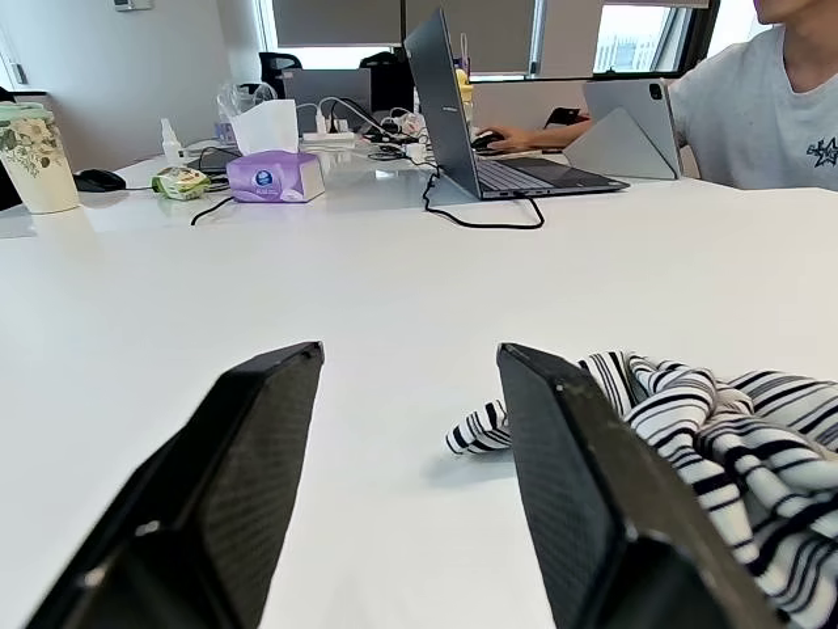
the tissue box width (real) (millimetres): 73
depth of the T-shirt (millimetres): 737
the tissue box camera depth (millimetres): 587
